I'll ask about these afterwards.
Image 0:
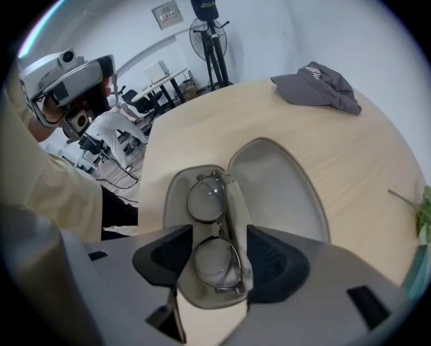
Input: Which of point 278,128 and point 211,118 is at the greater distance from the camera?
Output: point 211,118
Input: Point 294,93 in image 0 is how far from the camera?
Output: approximately 19.1 cm
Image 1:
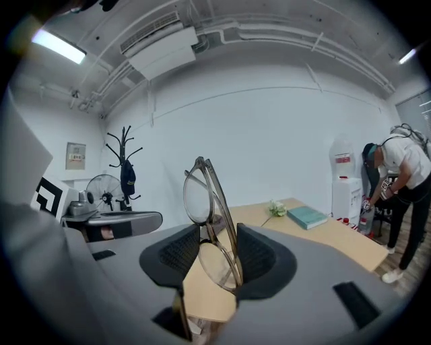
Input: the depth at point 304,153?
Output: approximately 105.1 cm
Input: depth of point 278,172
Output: approximately 112.4 cm
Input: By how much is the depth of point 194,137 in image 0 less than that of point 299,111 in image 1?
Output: 79.4 cm
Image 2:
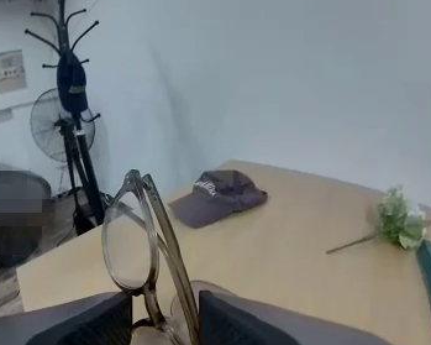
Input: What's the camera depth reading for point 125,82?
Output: approximately 143.7 cm
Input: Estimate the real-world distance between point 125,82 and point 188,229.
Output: approximately 150.9 cm
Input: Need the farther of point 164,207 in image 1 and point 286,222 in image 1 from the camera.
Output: point 164,207 in image 1
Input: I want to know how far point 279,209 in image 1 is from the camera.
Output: approximately 71.3 cm
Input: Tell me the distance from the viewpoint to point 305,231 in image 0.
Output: approximately 10.0 cm
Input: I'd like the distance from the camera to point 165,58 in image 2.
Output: approximately 116.1 cm
